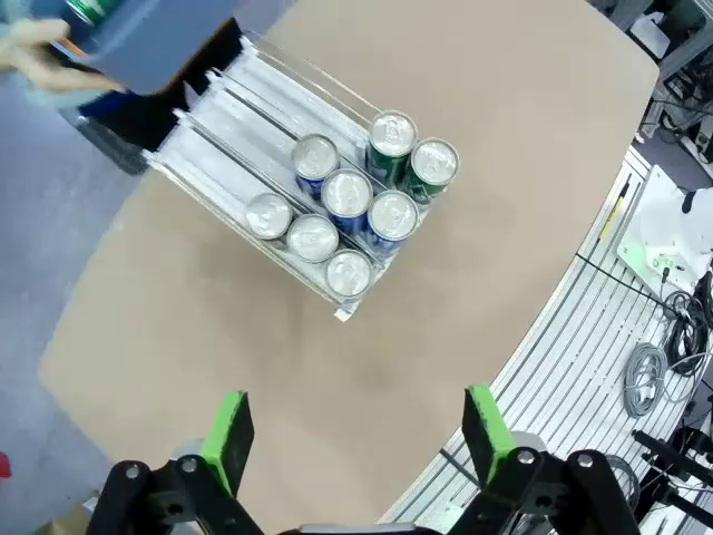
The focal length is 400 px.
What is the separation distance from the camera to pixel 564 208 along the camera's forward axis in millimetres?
550

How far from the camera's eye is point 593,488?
0.078 m

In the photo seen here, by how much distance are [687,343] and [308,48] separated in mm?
946

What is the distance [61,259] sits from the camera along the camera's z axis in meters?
1.422

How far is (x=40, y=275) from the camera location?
141.4 cm

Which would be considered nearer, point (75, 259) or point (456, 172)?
point (456, 172)

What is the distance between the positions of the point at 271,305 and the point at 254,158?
0.210 metres

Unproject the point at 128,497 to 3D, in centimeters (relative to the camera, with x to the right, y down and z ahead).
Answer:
(-6.0, 5.9, 8.0)

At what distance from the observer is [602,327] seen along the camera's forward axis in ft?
2.221

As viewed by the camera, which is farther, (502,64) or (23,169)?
(23,169)

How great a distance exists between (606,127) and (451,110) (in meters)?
0.282

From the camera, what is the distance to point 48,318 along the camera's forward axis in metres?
1.403

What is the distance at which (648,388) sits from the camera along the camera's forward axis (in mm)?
652

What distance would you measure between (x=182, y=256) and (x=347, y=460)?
37.8 centimetres

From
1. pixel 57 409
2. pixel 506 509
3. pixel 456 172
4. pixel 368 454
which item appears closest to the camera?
pixel 506 509

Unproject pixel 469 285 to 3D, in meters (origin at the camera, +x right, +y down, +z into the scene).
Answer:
(0.156, 0.021, 0.544)

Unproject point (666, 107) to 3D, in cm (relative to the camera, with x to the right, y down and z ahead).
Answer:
(144.7, -76.5, 136.2)

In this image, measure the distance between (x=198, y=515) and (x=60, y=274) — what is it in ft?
6.032

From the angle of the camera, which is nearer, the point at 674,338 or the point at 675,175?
the point at 674,338

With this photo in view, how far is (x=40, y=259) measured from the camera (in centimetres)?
141.8

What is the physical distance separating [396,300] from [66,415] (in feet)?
5.597

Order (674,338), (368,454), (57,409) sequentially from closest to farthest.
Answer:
(368,454) → (674,338) → (57,409)

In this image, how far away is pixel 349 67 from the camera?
553mm
